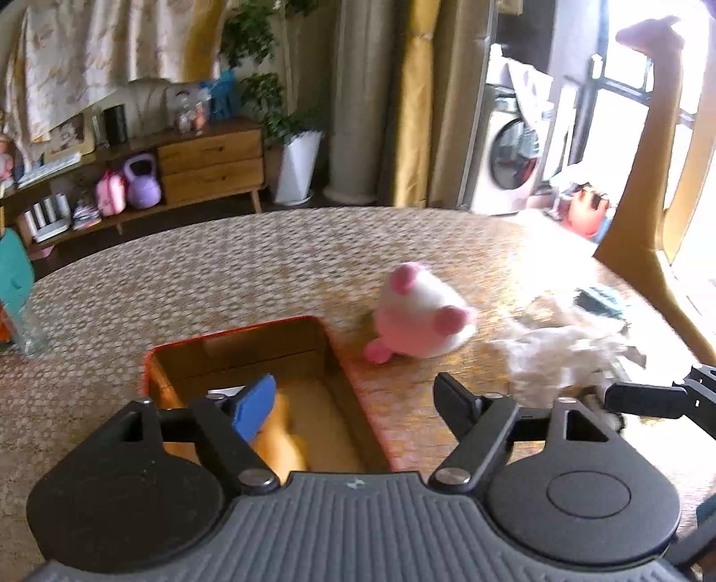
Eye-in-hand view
i need the depth for pixel 458,133 Answer: 1459 millimetres
Depth order question: does pixel 591,127 come after pixel 532,344 going away from the camera? (Y/N) Answer: Y
Camera-to-pixel 421,94 range? Answer: 1338 millimetres
Find the depth of pixel 475,451. Answer: 68 millimetres
For this image, determine the depth of pixel 199,340. Answer: 289 millimetres
